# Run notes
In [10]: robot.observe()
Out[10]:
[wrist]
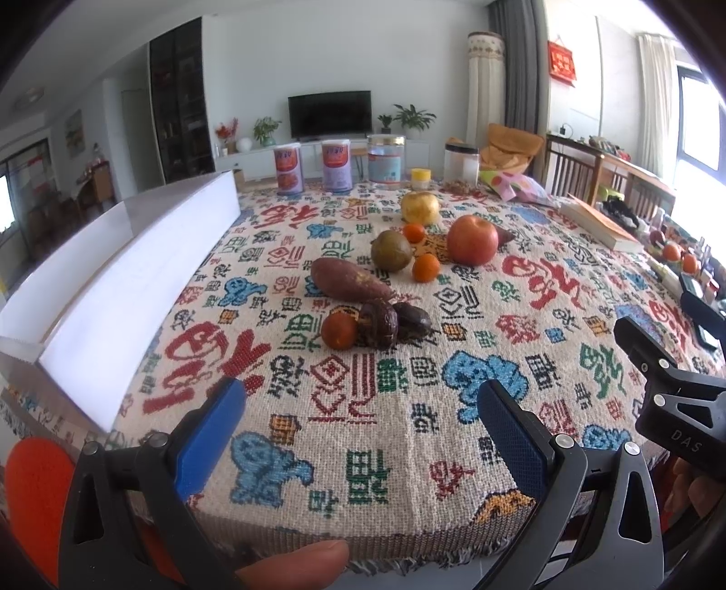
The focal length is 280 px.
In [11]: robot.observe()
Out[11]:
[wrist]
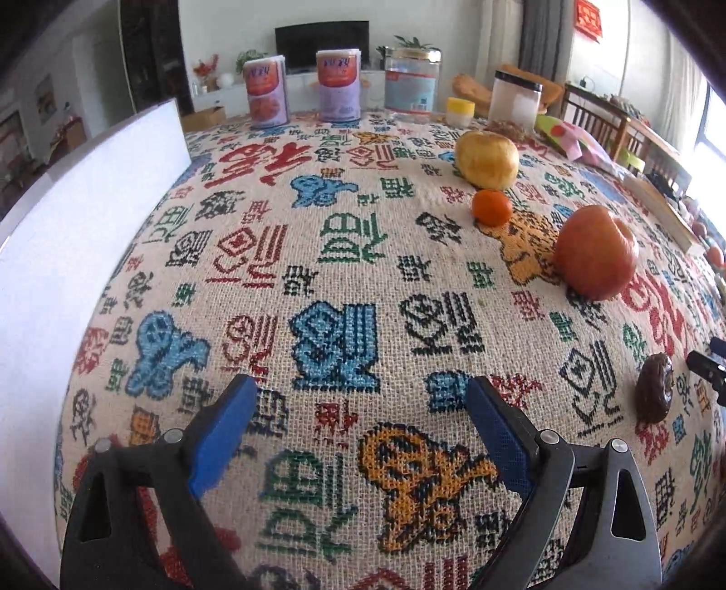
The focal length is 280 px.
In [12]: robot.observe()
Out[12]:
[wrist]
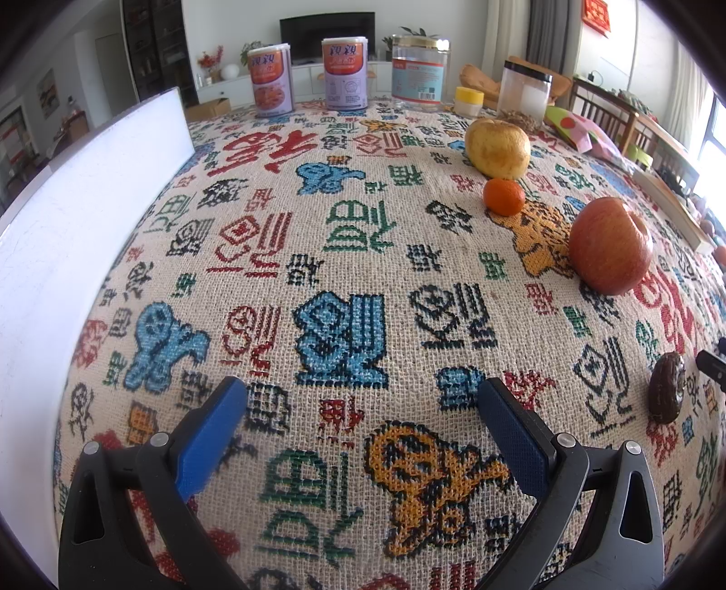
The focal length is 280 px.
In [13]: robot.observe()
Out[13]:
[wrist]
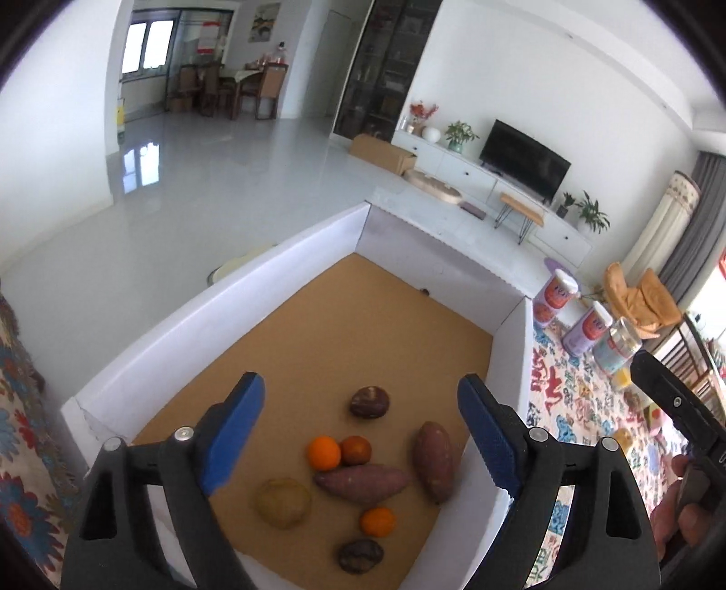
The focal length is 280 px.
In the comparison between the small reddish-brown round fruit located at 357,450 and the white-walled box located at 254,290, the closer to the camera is the small reddish-brown round fruit.
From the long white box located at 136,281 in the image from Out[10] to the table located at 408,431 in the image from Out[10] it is 29 centimeters.
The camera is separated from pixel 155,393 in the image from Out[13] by 20 centimeters.
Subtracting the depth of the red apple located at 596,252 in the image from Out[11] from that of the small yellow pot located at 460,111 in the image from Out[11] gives 22 centimeters.
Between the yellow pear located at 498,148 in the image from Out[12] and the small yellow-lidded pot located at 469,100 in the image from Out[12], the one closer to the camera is the yellow pear.
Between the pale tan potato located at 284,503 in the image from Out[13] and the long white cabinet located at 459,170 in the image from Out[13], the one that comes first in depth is the pale tan potato.
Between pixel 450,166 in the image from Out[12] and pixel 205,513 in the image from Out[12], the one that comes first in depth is pixel 205,513 in the image from Out[12].
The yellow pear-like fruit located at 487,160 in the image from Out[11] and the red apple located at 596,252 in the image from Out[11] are 12 centimeters apart.
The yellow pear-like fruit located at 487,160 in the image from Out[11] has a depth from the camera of 20 centimeters.
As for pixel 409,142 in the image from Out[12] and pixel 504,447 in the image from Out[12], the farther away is pixel 409,142 in the image from Out[12].
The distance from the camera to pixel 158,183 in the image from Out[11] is 23 centimeters.
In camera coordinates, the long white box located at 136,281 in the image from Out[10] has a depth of 22 centimeters.
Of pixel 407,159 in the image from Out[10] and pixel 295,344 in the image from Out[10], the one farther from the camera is pixel 407,159 in the image from Out[10].
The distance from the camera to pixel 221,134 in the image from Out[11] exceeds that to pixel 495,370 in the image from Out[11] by 25 centimeters.
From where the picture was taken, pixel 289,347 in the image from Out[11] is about 13 centimeters away.
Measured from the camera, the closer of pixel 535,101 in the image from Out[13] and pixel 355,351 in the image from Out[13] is pixel 355,351 in the image from Out[13].
